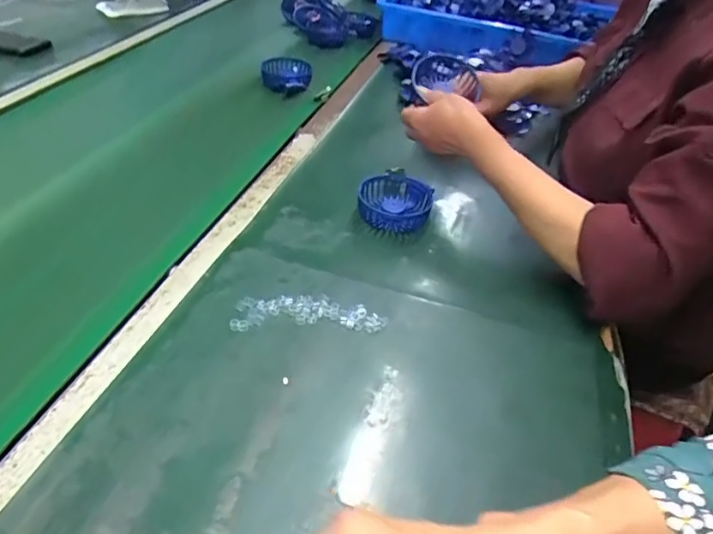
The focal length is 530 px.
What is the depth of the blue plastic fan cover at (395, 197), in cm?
64.7
